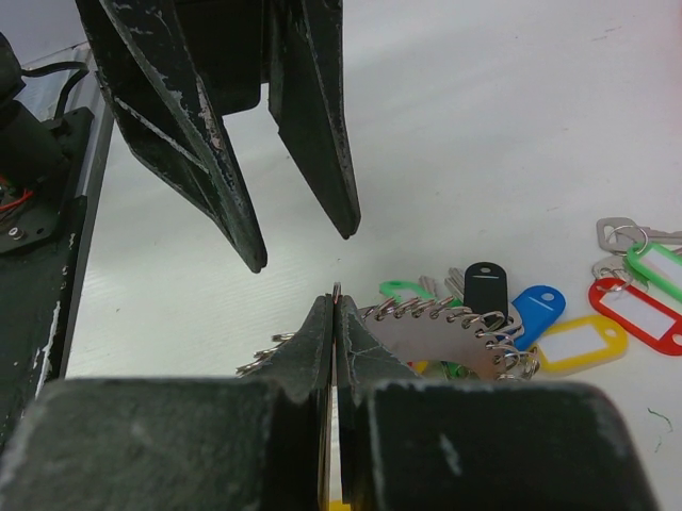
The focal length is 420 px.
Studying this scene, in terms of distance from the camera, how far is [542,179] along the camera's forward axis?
0.265m

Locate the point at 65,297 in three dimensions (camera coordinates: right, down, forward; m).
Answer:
(-0.204, 0.030, 0.305)

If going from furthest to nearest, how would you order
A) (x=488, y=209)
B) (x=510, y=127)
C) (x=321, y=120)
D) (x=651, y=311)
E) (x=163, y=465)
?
(x=510, y=127) > (x=488, y=209) > (x=651, y=311) > (x=321, y=120) > (x=163, y=465)

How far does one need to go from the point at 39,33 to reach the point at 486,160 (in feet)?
2.136

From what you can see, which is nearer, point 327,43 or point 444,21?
point 327,43

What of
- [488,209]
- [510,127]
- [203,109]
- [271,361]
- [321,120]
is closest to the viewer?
[271,361]

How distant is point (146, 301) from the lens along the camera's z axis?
286 millimetres

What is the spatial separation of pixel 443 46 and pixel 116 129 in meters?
0.338

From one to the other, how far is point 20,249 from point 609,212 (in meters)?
0.432

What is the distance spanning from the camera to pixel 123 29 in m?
0.109

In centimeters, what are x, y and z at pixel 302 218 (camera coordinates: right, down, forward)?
(-2.7, -2.7, 29.5)

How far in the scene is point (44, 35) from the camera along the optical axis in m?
0.585

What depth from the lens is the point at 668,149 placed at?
0.256 meters

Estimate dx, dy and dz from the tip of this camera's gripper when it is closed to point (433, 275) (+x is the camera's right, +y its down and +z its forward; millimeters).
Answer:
(56, -6, 95)

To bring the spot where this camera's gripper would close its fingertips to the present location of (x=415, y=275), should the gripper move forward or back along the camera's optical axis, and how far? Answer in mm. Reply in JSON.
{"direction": "forward", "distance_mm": 98}

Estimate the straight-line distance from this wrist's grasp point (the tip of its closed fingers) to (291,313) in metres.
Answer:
0.108

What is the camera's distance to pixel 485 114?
12.28 inches

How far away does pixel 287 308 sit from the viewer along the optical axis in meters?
0.255

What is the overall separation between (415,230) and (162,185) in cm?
22.5

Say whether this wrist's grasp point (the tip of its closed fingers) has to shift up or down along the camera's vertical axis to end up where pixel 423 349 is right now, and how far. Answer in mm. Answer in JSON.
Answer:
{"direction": "down", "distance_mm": 22}

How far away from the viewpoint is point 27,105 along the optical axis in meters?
0.507

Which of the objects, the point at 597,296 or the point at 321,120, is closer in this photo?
the point at 321,120

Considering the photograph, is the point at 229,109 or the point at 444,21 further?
the point at 444,21

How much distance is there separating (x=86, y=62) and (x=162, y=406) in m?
0.673

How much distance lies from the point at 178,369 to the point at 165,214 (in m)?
0.140

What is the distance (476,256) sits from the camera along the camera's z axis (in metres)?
0.245

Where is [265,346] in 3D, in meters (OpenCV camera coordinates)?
(-0.044, 0.053, 0.244)
